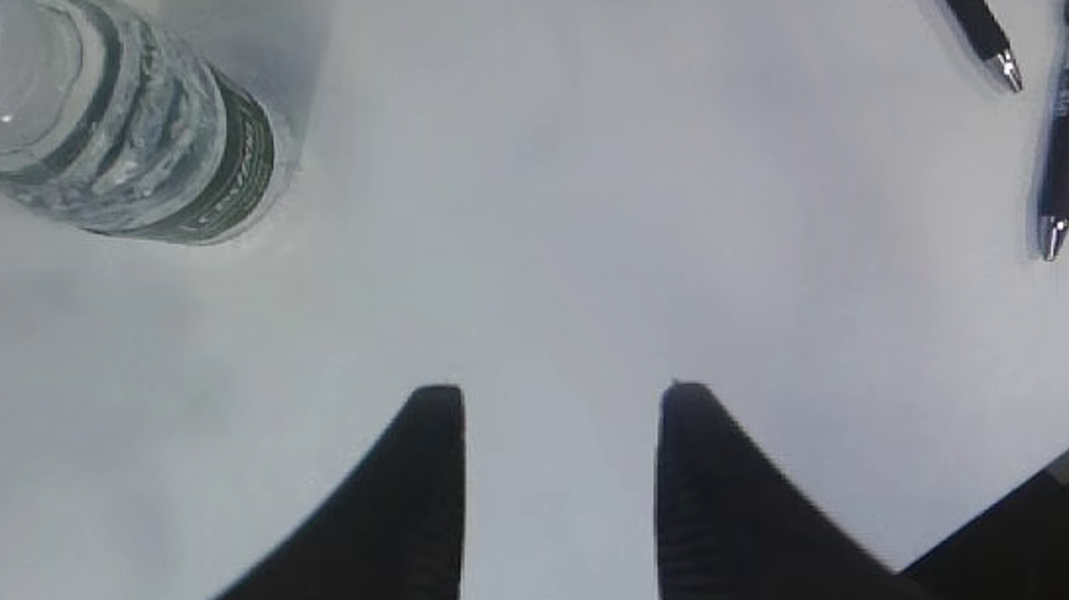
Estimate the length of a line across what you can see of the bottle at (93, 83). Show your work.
True span ~ 5.9 cm
Opposite edges: (60, 219), (114, 3)
Apparent span = sqrt((114 - 60)**2 + (219 - 3)**2) = 223 px
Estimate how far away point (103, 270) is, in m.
0.361
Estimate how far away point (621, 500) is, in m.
0.355
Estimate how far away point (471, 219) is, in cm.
36.5
